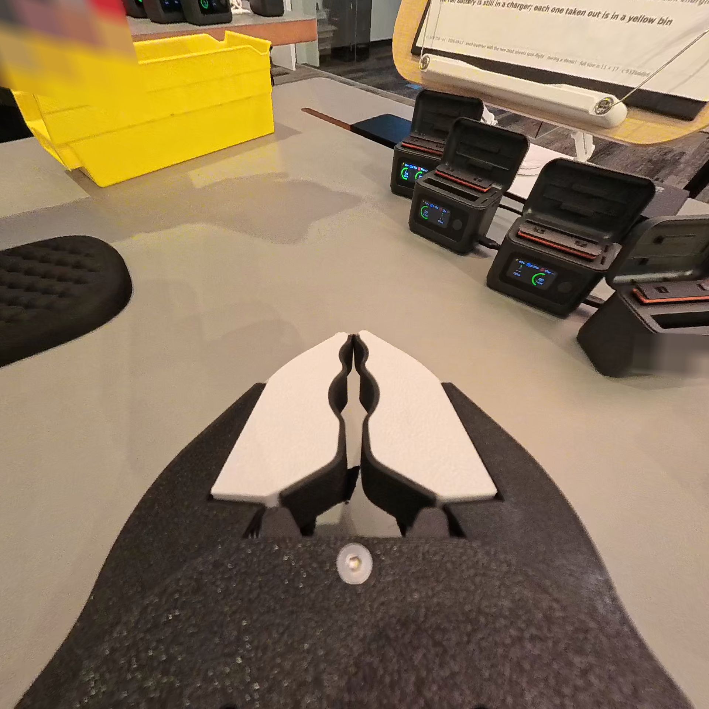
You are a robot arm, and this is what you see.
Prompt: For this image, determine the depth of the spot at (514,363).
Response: 22.2 centimetres

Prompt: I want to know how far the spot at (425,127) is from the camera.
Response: 35.1 centimetres

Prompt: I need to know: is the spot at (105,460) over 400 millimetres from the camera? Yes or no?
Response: no

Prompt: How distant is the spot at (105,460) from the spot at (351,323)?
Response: 18.2 centimetres

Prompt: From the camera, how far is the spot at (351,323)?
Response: 24.3 centimetres

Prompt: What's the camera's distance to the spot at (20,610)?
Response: 13.5 centimetres

